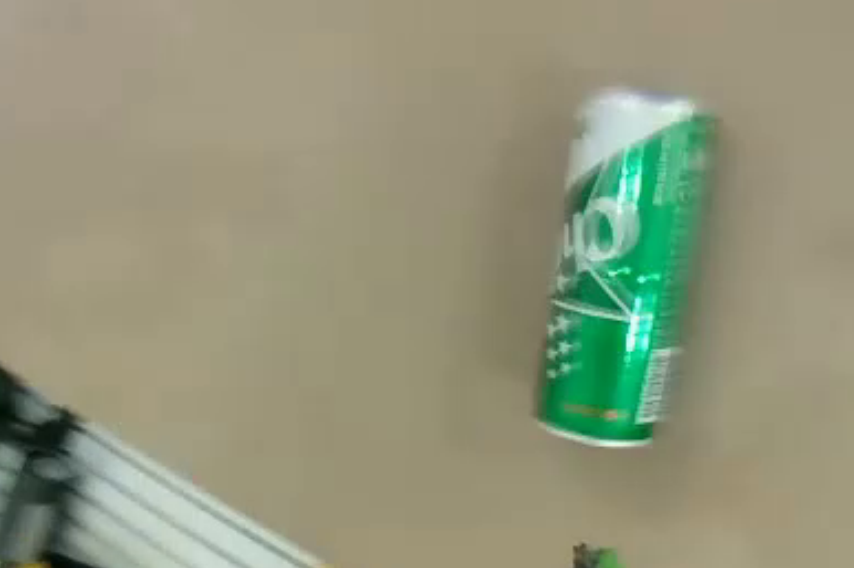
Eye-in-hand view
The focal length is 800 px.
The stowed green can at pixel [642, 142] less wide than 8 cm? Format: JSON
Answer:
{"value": true}
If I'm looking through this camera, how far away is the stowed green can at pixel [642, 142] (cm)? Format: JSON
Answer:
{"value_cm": 26.8}
